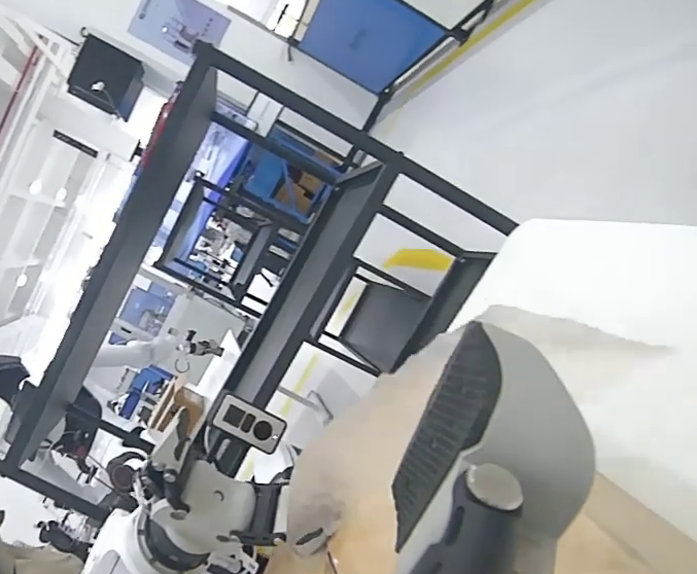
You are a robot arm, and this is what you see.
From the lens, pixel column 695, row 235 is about four hundred fifty-three millimetres away.
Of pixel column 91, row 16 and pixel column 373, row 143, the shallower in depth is pixel column 373, row 143.
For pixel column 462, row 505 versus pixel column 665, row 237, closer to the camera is pixel column 462, row 505.
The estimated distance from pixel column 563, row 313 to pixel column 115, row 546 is four hundred sixty-eight millimetres.
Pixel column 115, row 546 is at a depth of three hundred ninety-two millimetres.
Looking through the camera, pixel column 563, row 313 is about five hundred thirty-three millimetres away.
